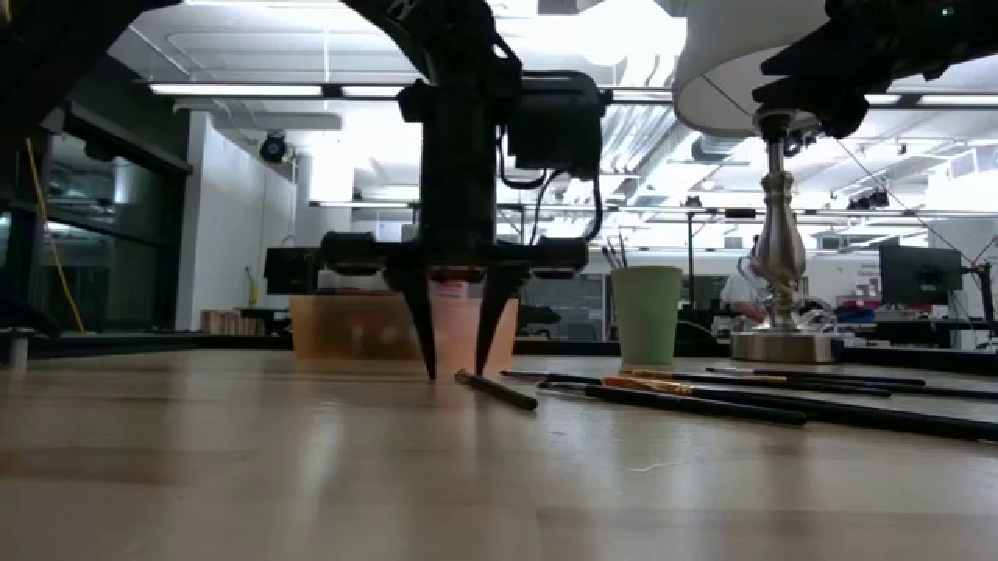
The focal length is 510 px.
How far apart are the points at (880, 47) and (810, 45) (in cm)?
5.0
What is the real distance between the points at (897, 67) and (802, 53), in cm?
7.7
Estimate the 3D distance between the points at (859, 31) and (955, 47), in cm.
8.3
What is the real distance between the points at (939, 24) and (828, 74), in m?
0.082
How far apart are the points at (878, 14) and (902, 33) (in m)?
0.026
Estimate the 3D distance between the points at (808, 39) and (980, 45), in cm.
13.0
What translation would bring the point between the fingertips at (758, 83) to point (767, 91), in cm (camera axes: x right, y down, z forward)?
1.6, 0.2, 1.3
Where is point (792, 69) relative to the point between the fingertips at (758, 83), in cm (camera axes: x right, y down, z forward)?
1.3, 0.0, -3.1
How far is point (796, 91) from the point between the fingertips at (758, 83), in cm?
4.0
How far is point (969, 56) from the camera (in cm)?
42.3
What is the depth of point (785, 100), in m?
0.473
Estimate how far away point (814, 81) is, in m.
0.474
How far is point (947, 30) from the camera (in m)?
0.408
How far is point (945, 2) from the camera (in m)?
0.411
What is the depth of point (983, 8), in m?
0.401
